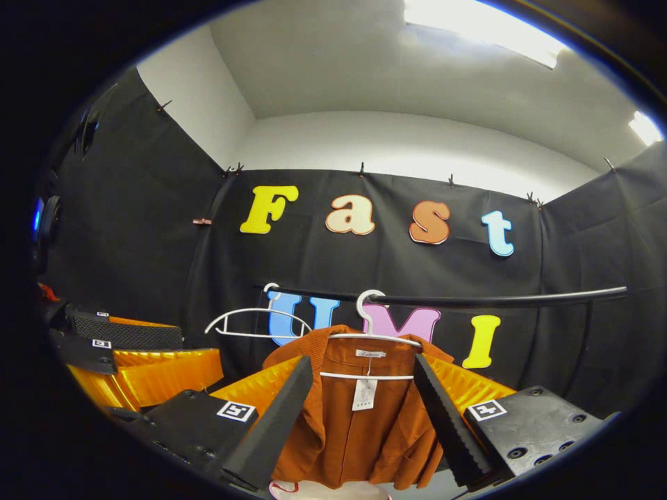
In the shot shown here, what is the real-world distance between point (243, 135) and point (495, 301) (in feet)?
7.758

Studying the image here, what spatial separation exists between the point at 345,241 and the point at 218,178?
0.857 metres

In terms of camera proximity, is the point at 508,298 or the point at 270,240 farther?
the point at 270,240

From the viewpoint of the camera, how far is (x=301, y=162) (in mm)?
1655

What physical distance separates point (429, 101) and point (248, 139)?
1.863 m

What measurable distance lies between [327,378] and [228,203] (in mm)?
1082

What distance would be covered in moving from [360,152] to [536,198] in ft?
4.511

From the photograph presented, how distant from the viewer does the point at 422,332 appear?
30.27 inches

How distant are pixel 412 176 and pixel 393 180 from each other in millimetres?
135

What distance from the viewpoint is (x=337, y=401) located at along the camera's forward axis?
0.323 m

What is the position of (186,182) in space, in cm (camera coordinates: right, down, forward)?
(-78.3, -39.9, 91.9)

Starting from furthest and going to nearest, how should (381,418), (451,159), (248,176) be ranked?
(451,159), (248,176), (381,418)

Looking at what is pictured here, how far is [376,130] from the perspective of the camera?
1716 mm

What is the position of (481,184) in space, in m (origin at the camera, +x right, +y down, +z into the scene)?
(0.866, -0.460, 1.056)

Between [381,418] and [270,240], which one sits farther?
[270,240]

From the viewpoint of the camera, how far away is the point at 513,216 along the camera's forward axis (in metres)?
0.919

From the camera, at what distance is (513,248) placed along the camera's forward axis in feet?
2.782

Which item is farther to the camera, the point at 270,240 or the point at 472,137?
the point at 472,137

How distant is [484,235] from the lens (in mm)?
902

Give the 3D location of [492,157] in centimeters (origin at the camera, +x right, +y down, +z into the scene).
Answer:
(140.8, -98.2, 146.0)

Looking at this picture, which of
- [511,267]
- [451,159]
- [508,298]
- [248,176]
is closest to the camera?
[508,298]

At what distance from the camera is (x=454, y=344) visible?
0.729 metres

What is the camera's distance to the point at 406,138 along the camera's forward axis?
5.361 ft
